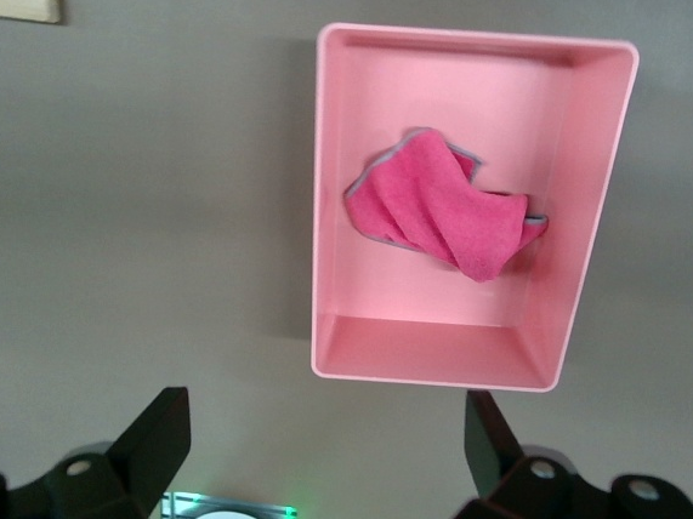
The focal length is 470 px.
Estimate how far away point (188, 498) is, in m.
0.663
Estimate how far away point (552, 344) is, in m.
0.469
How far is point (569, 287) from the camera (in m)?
0.443
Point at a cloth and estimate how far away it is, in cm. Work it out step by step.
Pixel: (441, 210)
Opposite edges: (371, 162), (507, 260)
Span in pixels = √((507 − 371)² + (260 − 162)²) = 168 px
Physical span ≈ 16.5 cm
Distance from the camera = focal length × physical span ÷ span in pixels = 470 × 16.5 ÷ 168 = 46.2 cm
